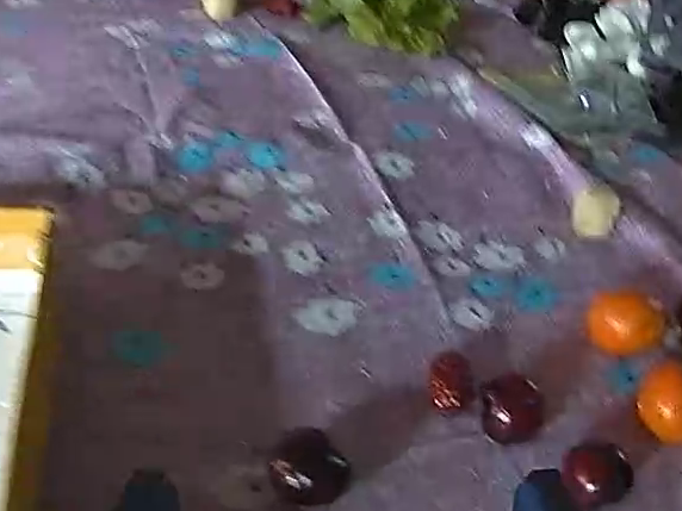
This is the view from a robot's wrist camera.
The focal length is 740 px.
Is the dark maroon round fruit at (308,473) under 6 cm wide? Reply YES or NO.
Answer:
YES.
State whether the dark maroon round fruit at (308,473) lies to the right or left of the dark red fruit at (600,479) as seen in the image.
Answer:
left
